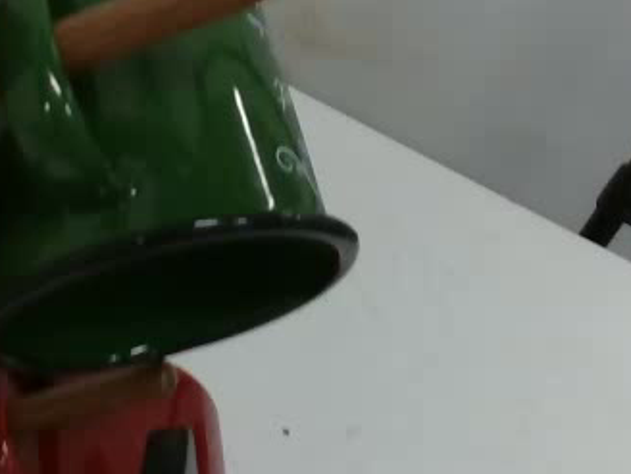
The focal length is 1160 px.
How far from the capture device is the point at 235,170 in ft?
0.77

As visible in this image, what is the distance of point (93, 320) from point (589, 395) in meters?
0.35

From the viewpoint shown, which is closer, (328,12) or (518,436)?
(518,436)

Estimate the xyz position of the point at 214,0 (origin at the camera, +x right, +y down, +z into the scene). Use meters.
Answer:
(-0.018, -0.041, 0.207)

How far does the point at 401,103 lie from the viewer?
1172 mm

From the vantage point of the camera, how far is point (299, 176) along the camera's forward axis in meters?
0.25

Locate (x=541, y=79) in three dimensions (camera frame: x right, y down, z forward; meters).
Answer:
(0.207, -0.143, 1.095)

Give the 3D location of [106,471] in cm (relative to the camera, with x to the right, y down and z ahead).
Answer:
(-6.0, 6.7, 33.0)

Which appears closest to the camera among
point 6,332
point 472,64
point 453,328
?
point 6,332

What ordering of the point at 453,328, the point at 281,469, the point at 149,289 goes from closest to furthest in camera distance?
the point at 149,289 → the point at 281,469 → the point at 453,328

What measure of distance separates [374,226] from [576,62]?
53.1 cm

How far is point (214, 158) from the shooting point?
233 millimetres

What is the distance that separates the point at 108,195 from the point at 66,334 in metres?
0.06

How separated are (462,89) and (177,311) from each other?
87.8 cm

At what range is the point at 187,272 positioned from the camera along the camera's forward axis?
286 mm

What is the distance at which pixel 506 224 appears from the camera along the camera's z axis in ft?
2.06

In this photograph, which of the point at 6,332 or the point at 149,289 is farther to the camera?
the point at 149,289

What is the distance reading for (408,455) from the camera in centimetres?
51.5

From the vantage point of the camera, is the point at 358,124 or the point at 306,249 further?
the point at 358,124

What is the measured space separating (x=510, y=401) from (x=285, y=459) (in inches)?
4.71

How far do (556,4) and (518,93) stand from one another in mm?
101

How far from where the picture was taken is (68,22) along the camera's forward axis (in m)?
0.21

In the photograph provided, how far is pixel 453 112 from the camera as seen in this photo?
1.16m
